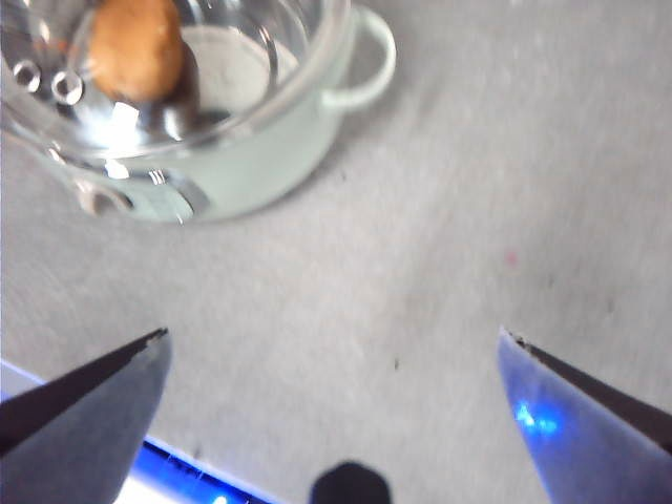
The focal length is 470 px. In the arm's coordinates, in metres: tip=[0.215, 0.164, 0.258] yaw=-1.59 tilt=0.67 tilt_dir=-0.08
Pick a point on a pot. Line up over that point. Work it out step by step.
Pot: pixel (261, 156)
Going straight down, the gripper lands at: (323, 374)
Offset right in the picture ≈ -0.046 m
Offset up in the picture ≈ 0.132 m
Picture right, in the arm's axes = (cos(yaw), sin(yaw)) = (cos(-1.59), sin(-1.59)) = (-0.019, -1.000)
Picture up, in the arm's axes = (-sin(yaw), cos(yaw)) = (1.000, -0.019)
Move = offset right · picture right + offset up · picture up = -0.046 · (-0.019, -1.000) + 0.132 · (1.000, -0.019) = (0.133, 0.043) m
New position = tip + move = (0.215, 0.164) + (0.133, 0.043) = (0.348, 0.207) m
Length of the move = √(0.133² + 0.043²) = 0.140 m
Lined up before the move (within 0.02 m)? 0.140 ≥ 0.02, so no
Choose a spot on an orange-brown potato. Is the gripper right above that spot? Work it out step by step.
Orange-brown potato: pixel (135, 47)
Going straight down, the gripper lands at: (323, 374)
Offset right in the picture ≈ -0.134 m
Offset up in the picture ≈ 0.208 m
Picture right, in the arm's axes = (cos(yaw), sin(yaw)) = (cos(-1.59), sin(-1.59)) = (-0.019, -1.000)
Picture up, in the arm's axes = (-sin(yaw), cos(yaw)) = (1.000, -0.019)
Move = offset right · picture right + offset up · picture up = -0.134 · (-0.019, -1.000) + 0.208 · (1.000, -0.019) = (0.211, 0.130) m
New position = tip + move = (0.215, 0.164) + (0.211, 0.130) = (0.426, 0.294) m
Length of the move = √(0.211² + 0.130²) = 0.248 m
Lined up (within 0.02 m)? 0.248 ≥ 0.02, so no
